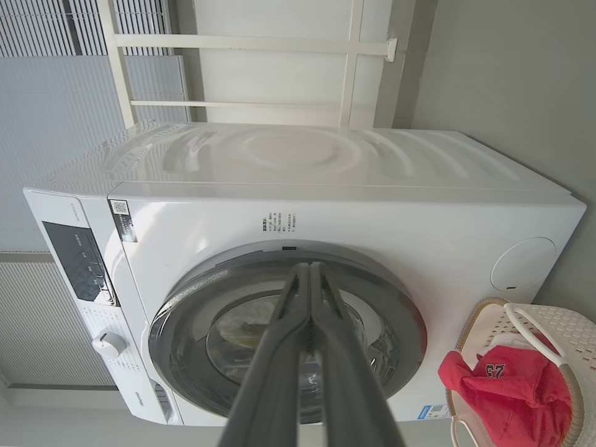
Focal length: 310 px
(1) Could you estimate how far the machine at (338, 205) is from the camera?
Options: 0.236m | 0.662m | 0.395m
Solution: 0.395m
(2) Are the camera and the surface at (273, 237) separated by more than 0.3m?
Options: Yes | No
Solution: Yes
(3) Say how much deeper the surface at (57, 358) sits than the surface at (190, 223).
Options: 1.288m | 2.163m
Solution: 1.288m
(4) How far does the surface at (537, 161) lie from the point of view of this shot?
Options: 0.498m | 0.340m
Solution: 0.498m
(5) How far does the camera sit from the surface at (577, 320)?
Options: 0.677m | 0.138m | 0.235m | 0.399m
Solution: 0.399m
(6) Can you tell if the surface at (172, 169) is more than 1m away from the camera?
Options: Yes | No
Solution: No
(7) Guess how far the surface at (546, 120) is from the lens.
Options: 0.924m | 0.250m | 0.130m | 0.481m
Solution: 0.481m
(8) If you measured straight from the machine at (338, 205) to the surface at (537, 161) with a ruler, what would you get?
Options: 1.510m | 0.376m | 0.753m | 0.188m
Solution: 0.376m
